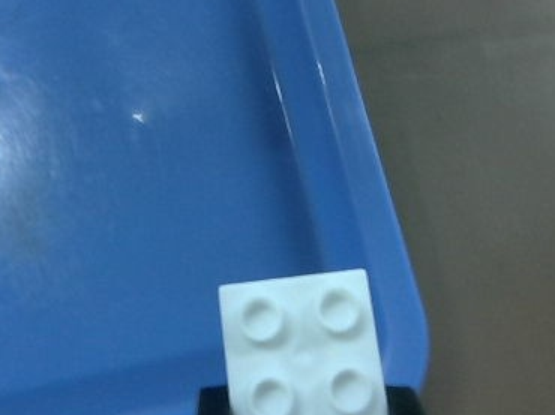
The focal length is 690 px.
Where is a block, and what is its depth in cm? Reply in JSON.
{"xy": [303, 366], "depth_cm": 14.2}
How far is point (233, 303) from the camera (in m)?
0.145
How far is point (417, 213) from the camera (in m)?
0.270
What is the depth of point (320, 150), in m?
0.265
